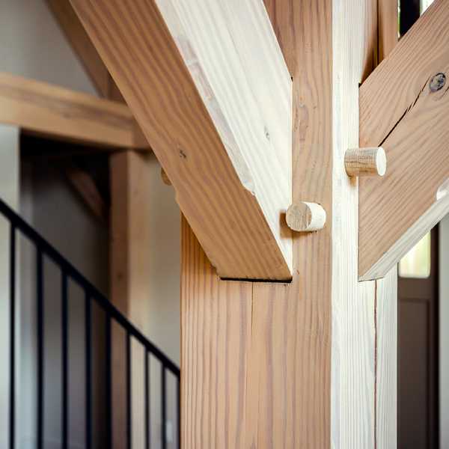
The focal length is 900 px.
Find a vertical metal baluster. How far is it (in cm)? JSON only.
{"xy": [108, 383], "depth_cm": 302.4}
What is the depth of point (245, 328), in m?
1.52
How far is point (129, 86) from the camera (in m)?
1.37
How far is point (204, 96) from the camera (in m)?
1.34
